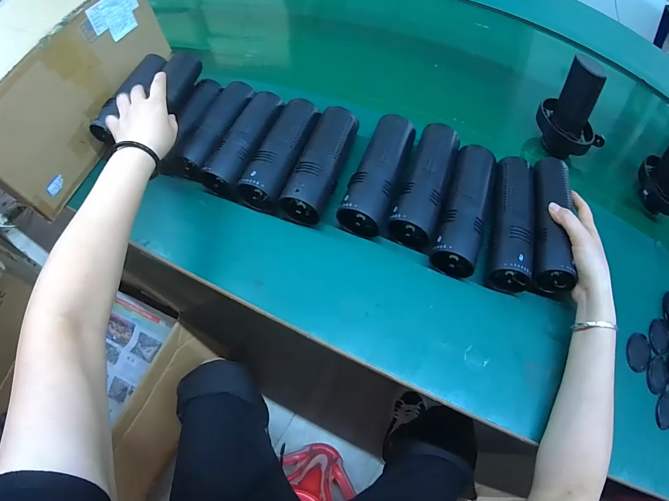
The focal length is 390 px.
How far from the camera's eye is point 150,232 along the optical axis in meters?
0.478

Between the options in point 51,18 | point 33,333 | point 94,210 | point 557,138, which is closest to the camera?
point 33,333

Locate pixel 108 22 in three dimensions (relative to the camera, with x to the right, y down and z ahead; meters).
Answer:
(-0.318, -0.360, 0.438)

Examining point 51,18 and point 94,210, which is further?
point 51,18

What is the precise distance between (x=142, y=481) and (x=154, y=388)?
9.72 inches

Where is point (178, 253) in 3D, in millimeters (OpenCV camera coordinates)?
(-198, 4, 463)

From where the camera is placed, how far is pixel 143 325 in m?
0.877

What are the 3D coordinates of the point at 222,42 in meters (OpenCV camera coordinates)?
(-0.538, -1.127, 1.789)

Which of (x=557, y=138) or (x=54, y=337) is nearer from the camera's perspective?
(x=54, y=337)

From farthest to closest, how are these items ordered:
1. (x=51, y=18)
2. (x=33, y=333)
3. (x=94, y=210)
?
(x=51, y=18)
(x=94, y=210)
(x=33, y=333)

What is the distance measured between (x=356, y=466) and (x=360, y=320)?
0.757 m

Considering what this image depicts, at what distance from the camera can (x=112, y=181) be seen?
32.5cm

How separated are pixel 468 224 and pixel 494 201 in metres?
0.062

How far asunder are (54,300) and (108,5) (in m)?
0.468

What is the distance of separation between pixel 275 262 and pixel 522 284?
29.3 cm

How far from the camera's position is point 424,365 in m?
0.390

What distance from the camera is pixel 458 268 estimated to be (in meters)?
0.414

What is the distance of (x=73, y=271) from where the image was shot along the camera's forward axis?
26.4 centimetres

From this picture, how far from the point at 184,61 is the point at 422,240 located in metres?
0.429

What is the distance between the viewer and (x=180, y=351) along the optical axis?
0.795m

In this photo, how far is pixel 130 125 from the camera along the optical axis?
38.4 centimetres

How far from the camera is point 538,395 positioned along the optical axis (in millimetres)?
371
